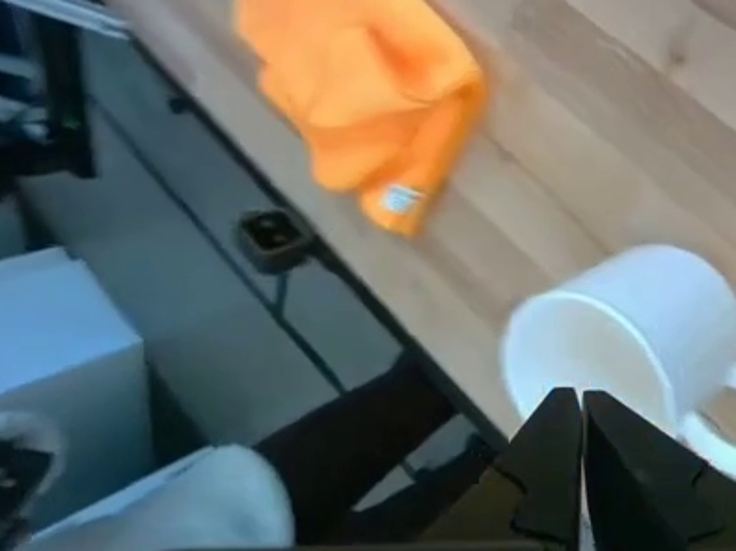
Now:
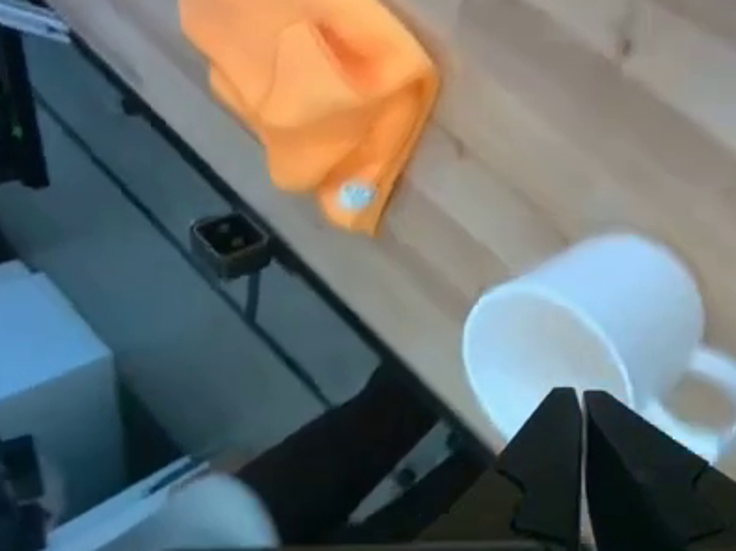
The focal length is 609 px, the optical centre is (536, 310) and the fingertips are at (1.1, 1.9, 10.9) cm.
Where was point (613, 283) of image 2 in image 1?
[657, 295]
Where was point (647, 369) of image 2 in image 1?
[688, 383]
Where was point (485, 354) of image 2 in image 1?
[525, 360]
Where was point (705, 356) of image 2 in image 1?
out of view
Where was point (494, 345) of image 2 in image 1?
[535, 351]
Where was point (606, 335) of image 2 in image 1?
[649, 347]
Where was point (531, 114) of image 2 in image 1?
[578, 124]
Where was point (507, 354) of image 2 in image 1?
[548, 361]
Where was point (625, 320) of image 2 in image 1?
[667, 332]
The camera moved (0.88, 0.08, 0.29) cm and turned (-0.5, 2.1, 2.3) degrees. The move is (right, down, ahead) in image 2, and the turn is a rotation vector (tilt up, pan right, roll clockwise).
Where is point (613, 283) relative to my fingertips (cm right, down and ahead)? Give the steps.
Same point in image 1: (657, 295)
Lens distortion: small
Corrected for the turn = (657, 295) rotated by (0.5, -2.1, -2.3) degrees = (633, 285)
Disparity in x = 633 - 613 = 20 px
Pixels from centre = 633 - 536 = 97 px
Depth = (focal length * move right - pixels from centre * move ahead) / disparity = (609 * 0.88 - 97 * 0.29) / 20 = (535.92 - 28.13) / 20 = 507.79 / 20 = 25.4 cm
Right of the camera = (x - centre x) * depth / focal length = (613 - 536) * 25.4 / 609 = 3.2 cm
Down from the camera = (y - centre y) * depth / focal length = (283 - 310) * 25.4 / 609 = -1.1 cm
From the fingertips = (right, down, depth) - fingertips = (3.2, -1.1, 25.4) - (1.1, 1.9, 10.9) = (2.1, -3.0, 14.5) cm
Between the fingers? no
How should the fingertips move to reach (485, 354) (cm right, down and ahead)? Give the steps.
Same point in image 1: (525, 360)
Lens distortion: small
Corrected for the turn = (525, 360) rotated by (0.5, -2.1, -2.3) degrees = (505, 356)
Disparity in x = 505 - 485 = 20 px
Pixels from centre = 505 - 536 = -31 px
Depth = (focal length * move right - pixels from centre * move ahead) / disparity = (609 * 0.88 - (-31) * 0.29) / 20 = (535.92 - (-8.99)) / 20 = 544.91 / 20 = 27.2 cm
Right of the camera = (x - centre x) * depth / focal length = (485 - 536) * 27.2 / 609 = -2.3 cm
Down from the camera = (y - centre y) * depth / focal length = (354 - 310) * 27.2 / 609 = 2.0 cm
From the fingertips = (right, down, depth) - fingertips = (-2.3, 2.0, 27.2) - (1.1, 1.9, 10.9) = (-3.4, 0.1, 16.3) cm
Between the fingers? no
